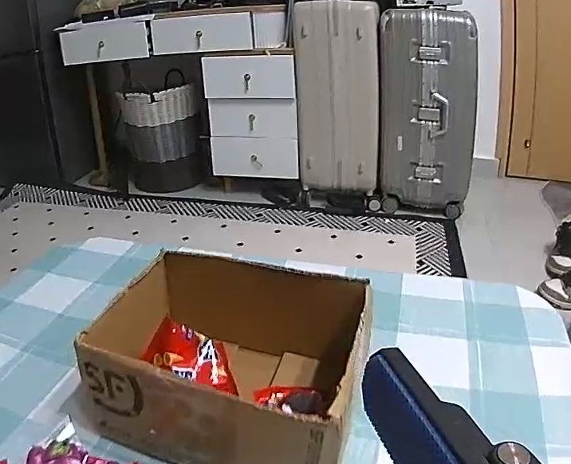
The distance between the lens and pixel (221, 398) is 31 cm.
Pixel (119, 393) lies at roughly 35 cm from the camera.
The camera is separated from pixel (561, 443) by 37 cm.
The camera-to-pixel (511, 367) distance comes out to 48 cm.
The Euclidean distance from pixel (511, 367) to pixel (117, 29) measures 200 cm.
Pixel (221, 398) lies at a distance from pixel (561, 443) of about 32 cm.
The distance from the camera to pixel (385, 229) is 193 cm.
